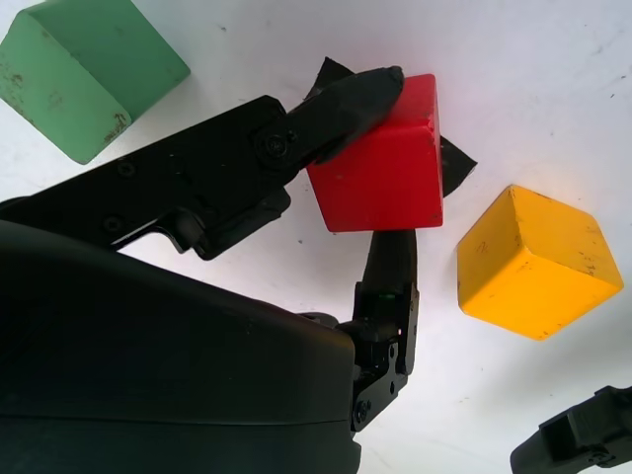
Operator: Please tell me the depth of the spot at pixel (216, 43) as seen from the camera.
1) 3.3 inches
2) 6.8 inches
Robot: 2)
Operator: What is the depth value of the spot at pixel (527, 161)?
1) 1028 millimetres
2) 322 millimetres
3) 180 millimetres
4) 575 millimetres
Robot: 3)
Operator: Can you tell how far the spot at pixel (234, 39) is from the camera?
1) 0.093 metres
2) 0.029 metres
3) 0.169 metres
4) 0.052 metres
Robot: 3)
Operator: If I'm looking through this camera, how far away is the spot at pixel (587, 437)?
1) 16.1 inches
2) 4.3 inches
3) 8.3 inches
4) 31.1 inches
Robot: 3)
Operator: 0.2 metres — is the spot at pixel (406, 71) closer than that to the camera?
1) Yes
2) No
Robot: 1)
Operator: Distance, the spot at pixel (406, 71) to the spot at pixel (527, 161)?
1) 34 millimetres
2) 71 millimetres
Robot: 2)
